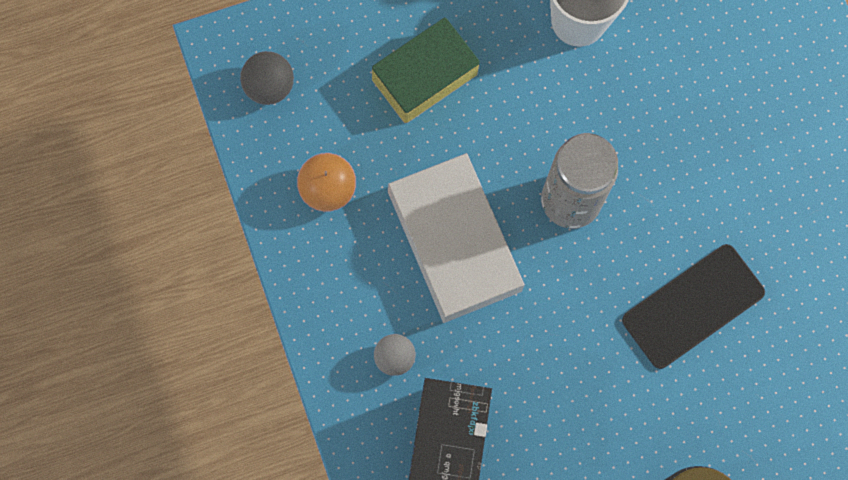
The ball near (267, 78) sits 183 centimeters from the camera.
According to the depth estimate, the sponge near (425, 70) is 185 centimeters from the camera.
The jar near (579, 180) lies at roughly 171 centimeters from the camera.
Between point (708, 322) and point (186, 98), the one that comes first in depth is point (708, 322).
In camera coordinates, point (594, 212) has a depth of 180 centimeters.
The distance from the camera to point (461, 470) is 171 centimeters.
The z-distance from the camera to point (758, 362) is 183 centimeters.
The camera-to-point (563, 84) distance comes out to 189 centimeters.
